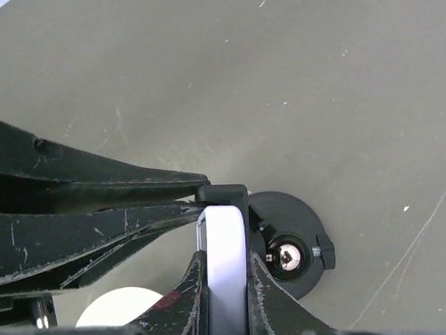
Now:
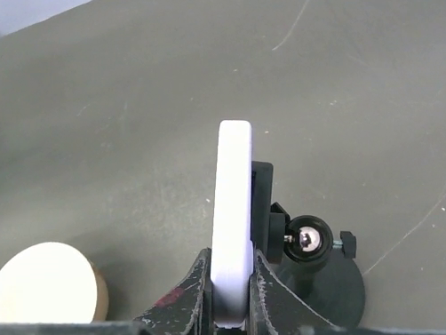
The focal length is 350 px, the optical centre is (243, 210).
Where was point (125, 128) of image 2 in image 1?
[128, 138]
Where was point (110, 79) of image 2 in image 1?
[86, 85]
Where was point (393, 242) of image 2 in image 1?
out of view
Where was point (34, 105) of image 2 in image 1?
hidden
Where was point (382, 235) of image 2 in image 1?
[434, 180]
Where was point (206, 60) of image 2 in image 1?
[189, 37]
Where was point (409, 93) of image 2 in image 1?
[419, 24]
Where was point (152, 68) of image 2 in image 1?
[130, 61]
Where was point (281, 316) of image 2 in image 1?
on the gripper
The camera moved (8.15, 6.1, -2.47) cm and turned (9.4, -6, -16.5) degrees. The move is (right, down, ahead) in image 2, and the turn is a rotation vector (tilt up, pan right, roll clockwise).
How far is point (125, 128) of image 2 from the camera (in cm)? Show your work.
Match in image 1: (128, 138)
Lens distortion: small
Without the rotation = (128, 138) rotated by (-9.4, 6, 16.5) degrees = (185, 174)
Shift in x = 185 - 125 = 60 px
Pixels from centre = 185 - 243 = -58 px
Depth = (focal length * move right - pixels from centre * move ahead) / shift = (350 * 8.15 - (-58) * (-2.47)) / 60 = (2852.5 - 143.26) / 60 = 2709.24 / 60 = 45.2 cm
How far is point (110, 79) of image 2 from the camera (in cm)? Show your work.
Match in image 1: (86, 85)
Lens distortion: small
Without the rotation = (86, 85) rotated by (-9.4, 6, 16.5) degrees = (164, 119)
Shift in x = 164 - 110 = 54 px
Pixels from centre = 164 - 243 = -79 px
Depth = (focal length * move right - pixels from centre * move ahead) / shift = (350 * 8.15 - (-79) * (-2.47)) / 54 = (2852.5 - 195.13) / 54 = 2657.37 / 54 = 49.2 cm
